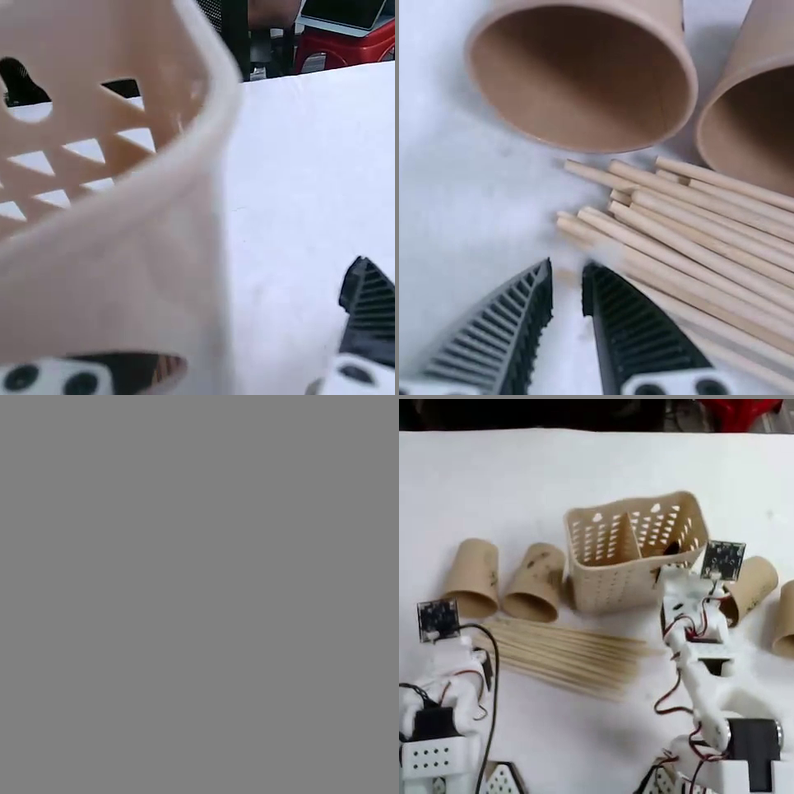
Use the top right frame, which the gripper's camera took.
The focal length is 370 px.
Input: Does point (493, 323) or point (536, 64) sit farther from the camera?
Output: The more distant is point (536, 64).
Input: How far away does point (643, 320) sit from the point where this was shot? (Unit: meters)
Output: I'd say 0.102 m.
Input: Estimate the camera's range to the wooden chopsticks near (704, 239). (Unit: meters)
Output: That's 0.143 m.
